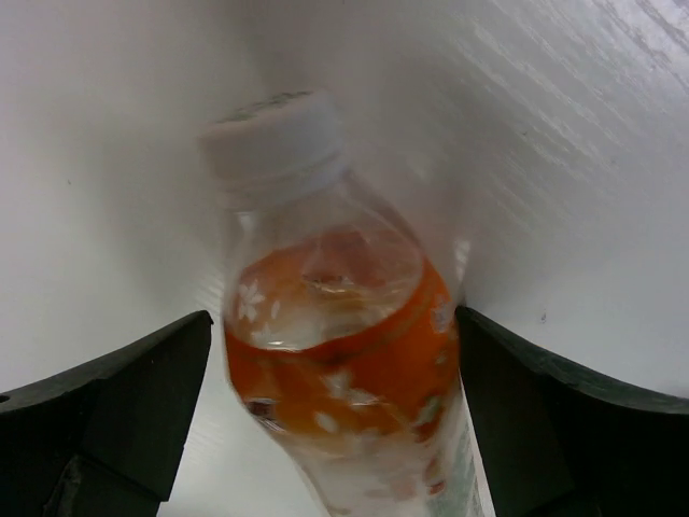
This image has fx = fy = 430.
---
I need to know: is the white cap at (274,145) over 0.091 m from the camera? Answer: yep
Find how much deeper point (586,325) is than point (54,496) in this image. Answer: How much farther point (586,325) is than point (54,496) from the camera: 0.075 m.
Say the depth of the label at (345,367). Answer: Looking through the camera, the label at (345,367) is about 0.108 m away.
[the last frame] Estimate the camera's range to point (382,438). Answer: The range from the camera to point (382,438) is 0.117 m.
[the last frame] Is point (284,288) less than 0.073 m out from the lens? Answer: nope
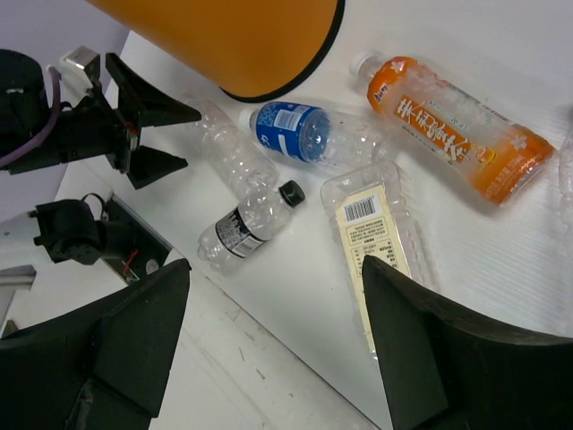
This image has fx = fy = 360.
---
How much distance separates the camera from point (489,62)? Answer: From the viewpoint of this photo, point (489,62) is 0.353 m away.
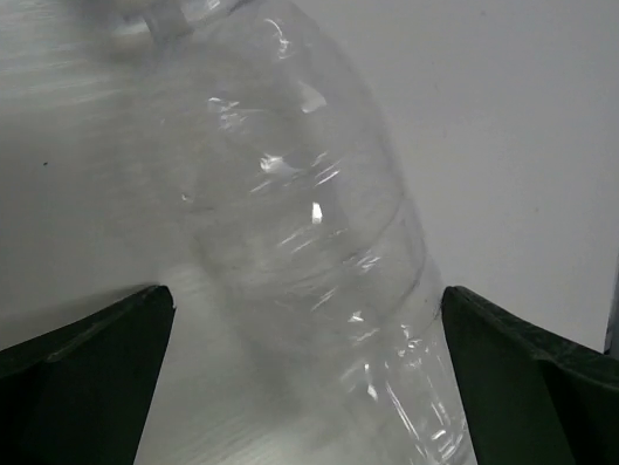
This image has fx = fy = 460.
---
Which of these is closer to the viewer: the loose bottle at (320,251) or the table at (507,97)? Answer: Looking at the loose bottle at (320,251) and the table at (507,97), the camera sits closer to the loose bottle.
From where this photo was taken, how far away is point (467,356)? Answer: Measured from the camera, point (467,356) is 0.124 m away.
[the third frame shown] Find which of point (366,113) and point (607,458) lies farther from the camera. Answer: Depth comparison of point (366,113) and point (607,458): the farther is point (366,113).
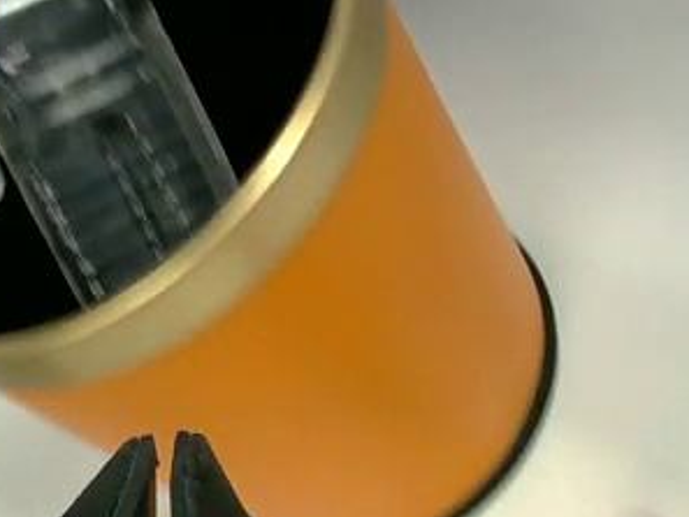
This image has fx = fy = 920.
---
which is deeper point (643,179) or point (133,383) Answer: Comparing point (133,383) and point (643,179), the more distant object is point (643,179).
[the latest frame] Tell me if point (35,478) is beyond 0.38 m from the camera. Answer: yep
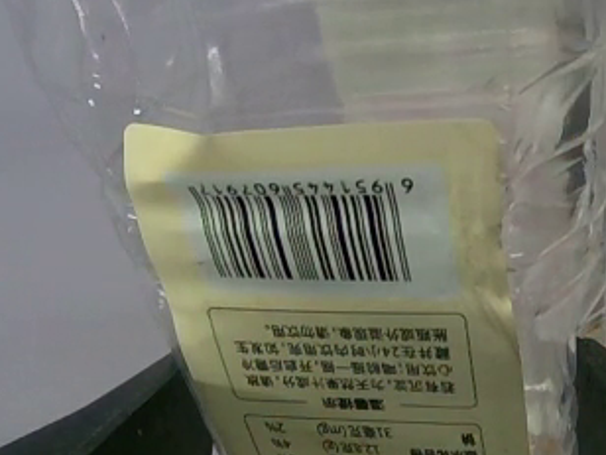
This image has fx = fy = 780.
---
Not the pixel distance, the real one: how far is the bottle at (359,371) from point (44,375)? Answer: Between the bottle at (359,371) and point (44,375), the distance is 0.688 m.
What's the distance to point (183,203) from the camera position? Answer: The estimated depth of point (183,203) from the camera is 0.110 m.
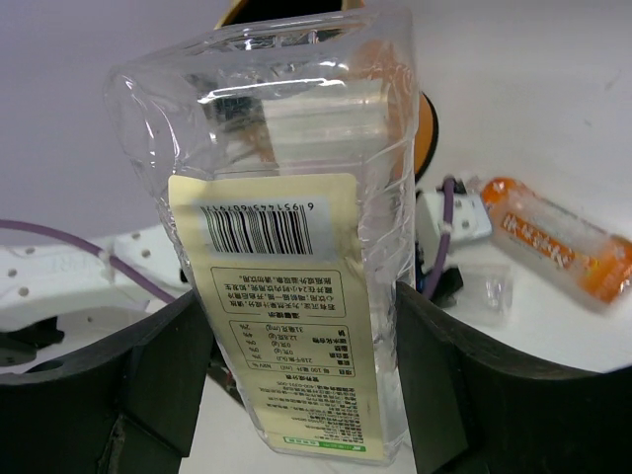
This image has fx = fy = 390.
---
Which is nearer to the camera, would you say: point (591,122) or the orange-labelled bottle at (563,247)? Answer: Of point (591,122) and the orange-labelled bottle at (563,247), the shallower in depth is the orange-labelled bottle at (563,247).
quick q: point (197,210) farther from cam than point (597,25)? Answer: nope
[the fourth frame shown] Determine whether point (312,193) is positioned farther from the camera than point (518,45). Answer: nope
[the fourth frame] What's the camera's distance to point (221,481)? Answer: Point (221,481) is at a depth of 0.119 m.
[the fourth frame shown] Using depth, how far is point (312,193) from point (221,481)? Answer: From point (312,193) to point (221,481) it is 0.166 m.
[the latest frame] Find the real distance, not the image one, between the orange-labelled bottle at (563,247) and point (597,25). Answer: Taking depth into account, the orange-labelled bottle at (563,247) and point (597,25) are 0.314 m apart.
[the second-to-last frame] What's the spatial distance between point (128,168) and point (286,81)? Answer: The segment joining point (128,168) and point (286,81) has a length of 0.025 m.
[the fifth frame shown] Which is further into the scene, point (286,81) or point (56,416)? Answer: Of point (286,81) and point (56,416), the more remote from the camera is point (56,416).
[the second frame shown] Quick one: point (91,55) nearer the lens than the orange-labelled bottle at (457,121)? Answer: nope
